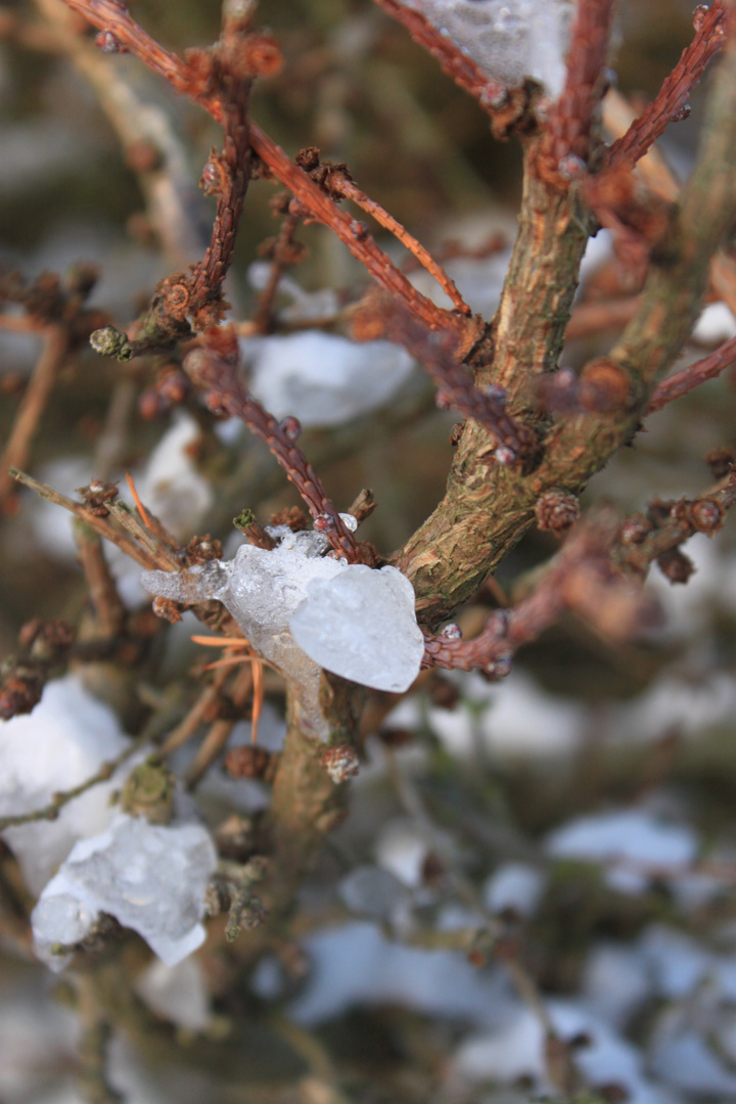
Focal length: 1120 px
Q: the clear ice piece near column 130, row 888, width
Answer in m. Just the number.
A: 0.032
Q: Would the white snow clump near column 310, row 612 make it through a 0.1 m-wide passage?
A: Yes.
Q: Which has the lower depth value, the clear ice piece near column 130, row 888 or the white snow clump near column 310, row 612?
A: white snow clump
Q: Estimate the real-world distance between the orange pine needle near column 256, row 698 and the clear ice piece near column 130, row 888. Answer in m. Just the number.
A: 0.052
